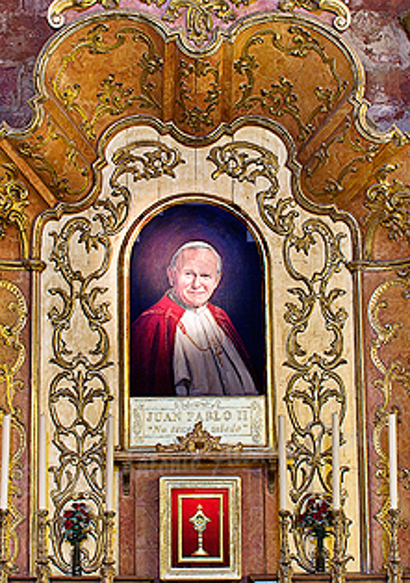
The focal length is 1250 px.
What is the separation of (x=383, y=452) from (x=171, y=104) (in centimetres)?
214

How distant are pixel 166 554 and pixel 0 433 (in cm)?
104

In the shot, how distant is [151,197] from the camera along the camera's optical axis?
268 inches

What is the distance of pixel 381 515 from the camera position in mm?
6261

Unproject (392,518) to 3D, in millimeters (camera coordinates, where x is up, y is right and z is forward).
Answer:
(-1123, 926, 6222)

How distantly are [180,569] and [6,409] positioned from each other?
1200 mm

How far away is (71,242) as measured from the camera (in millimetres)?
6735

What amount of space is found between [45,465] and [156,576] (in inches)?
31.8

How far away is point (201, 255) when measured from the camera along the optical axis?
22.1 feet

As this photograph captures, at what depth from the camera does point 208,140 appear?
6.83 metres

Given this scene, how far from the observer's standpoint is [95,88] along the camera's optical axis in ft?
21.6

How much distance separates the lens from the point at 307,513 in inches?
249

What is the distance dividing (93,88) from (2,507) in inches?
87.1

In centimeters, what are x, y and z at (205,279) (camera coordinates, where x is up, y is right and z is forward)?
(6, 0, 668)

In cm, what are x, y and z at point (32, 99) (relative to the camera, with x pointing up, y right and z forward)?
(97, -88, 633)

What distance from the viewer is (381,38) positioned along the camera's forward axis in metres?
7.06

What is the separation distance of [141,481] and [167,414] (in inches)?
14.5

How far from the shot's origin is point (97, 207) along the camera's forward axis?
266 inches
